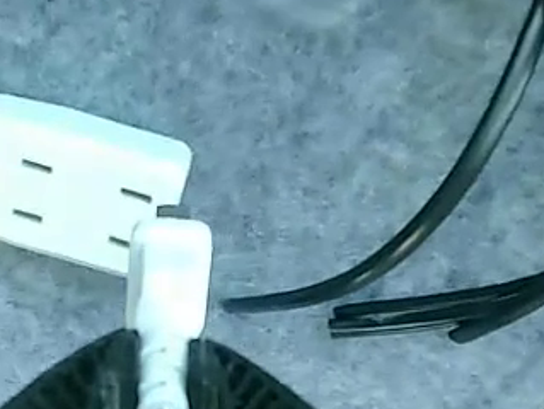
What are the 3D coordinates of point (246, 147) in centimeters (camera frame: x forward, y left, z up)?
(18.1, 0.6, 1.3)

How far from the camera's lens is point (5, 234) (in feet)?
0.55

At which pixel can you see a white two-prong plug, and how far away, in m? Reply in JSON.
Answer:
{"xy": [169, 275], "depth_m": 0.131}

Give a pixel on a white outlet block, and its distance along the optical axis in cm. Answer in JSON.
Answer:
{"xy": [62, 183], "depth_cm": 16.3}

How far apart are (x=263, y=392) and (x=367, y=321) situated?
0.290 ft

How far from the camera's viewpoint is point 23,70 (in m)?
0.17

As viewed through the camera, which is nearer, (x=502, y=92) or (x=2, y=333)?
(x=502, y=92)

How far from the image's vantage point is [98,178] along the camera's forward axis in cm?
16.3

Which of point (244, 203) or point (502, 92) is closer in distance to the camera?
point (502, 92)

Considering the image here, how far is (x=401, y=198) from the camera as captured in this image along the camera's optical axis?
0.19 m

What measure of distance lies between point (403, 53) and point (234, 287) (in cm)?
7.1

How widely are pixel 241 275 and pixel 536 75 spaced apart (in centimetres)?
8.3

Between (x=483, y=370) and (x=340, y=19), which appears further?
(x=483, y=370)

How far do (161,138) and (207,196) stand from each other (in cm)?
2.1

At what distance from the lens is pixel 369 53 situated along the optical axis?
0.17 m

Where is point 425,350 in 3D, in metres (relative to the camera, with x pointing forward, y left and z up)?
(0.207, -0.040, -0.039)

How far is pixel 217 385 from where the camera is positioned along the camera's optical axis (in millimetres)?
116

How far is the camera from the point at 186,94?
0.18 m

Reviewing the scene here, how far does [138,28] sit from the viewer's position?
16.9cm
